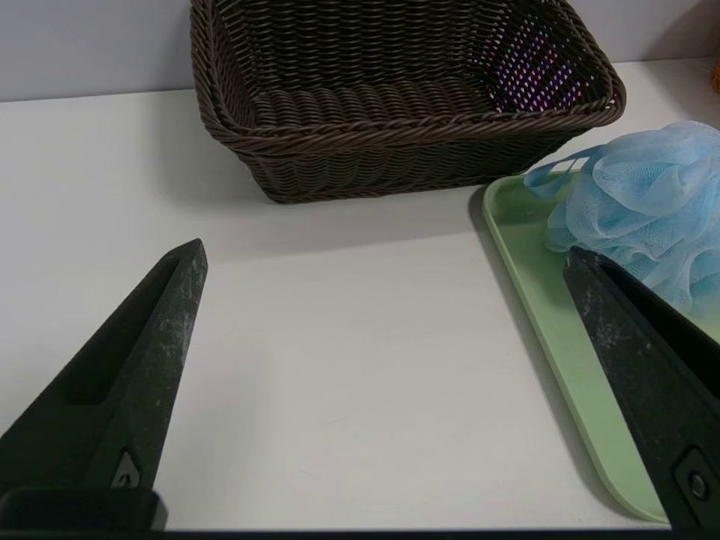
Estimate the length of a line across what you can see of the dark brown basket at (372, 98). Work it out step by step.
Physical span ≈ 28.9 cm
Edges: (199, 101), (624, 101)
Span in the image = 624 − 199 = 425 px
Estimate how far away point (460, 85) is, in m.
0.474
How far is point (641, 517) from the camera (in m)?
0.276
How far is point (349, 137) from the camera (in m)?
0.294
